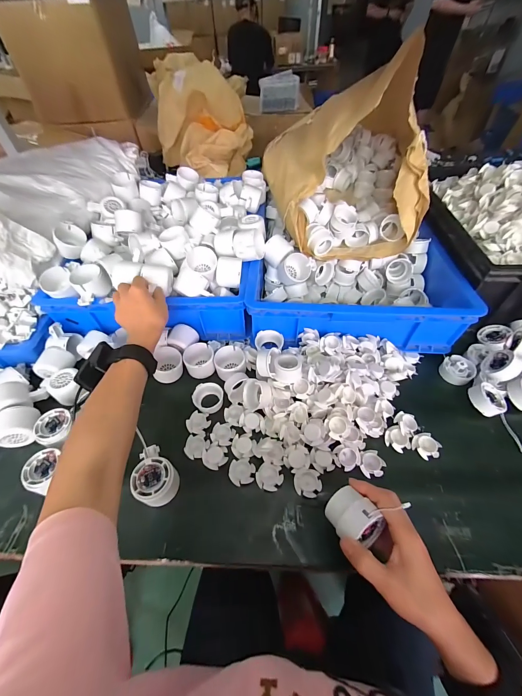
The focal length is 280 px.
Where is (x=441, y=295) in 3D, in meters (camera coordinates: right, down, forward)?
(0.377, -0.111, 0.583)

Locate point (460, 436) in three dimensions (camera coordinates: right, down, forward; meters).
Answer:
(0.364, 0.161, 0.510)

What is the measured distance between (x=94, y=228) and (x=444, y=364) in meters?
0.788

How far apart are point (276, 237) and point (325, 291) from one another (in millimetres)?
161

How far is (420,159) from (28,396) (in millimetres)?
834

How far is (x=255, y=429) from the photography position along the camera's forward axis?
0.477 m

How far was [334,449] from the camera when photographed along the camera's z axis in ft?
1.445

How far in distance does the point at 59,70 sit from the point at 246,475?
1764mm

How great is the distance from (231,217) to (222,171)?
0.393 m

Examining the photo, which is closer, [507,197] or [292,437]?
[292,437]

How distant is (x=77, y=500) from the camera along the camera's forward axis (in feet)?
0.840

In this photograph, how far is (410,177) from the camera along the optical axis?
53.5 centimetres

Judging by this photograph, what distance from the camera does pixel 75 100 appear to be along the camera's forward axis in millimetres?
1258

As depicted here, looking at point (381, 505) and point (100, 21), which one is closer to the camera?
point (381, 505)

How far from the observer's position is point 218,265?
539mm

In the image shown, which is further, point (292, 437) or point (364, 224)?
point (364, 224)

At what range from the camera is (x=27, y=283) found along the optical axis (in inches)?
20.71

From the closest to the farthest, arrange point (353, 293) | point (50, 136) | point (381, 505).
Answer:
1. point (381, 505)
2. point (353, 293)
3. point (50, 136)

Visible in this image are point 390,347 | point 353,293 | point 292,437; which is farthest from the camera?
point 353,293

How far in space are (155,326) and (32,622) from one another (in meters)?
0.322

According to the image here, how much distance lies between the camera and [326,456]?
443 mm

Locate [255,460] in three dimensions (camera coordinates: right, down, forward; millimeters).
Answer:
(-9, 178, 441)

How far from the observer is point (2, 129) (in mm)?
901
